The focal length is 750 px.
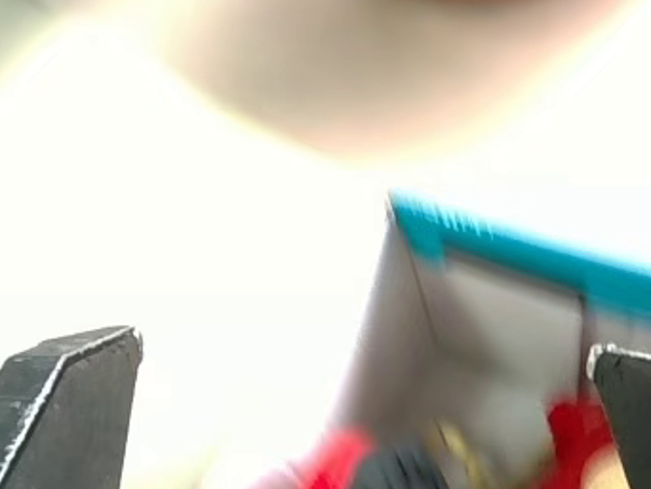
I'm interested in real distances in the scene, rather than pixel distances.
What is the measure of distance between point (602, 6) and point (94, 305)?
255 millimetres

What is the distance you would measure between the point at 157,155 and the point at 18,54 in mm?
146

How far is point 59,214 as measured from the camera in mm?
367

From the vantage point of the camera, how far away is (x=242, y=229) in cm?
32.7

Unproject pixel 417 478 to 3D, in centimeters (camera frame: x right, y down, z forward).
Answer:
(2.2, 5.5, 17.2)

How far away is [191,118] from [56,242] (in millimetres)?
88

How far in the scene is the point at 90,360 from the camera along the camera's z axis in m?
0.08

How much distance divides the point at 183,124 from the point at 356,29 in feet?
0.31

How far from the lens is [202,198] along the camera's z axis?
0.34 meters

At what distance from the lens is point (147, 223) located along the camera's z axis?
1.134 feet

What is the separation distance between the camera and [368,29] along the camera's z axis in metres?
0.37

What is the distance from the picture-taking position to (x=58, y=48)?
0.44 metres

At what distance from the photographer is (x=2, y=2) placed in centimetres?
48.6

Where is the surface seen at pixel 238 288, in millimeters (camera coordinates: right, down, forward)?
(-35, 18, 309)

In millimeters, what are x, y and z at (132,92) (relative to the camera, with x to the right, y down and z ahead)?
(-101, -79, 402)

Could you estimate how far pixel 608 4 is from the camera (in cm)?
33.7
